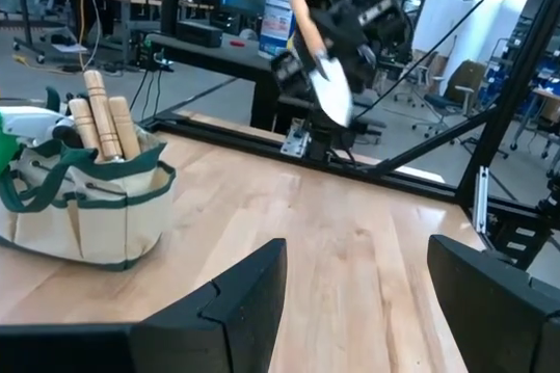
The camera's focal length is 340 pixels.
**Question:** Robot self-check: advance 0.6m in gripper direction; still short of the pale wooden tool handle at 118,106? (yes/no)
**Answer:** No.

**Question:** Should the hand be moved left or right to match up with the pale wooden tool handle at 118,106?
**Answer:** left

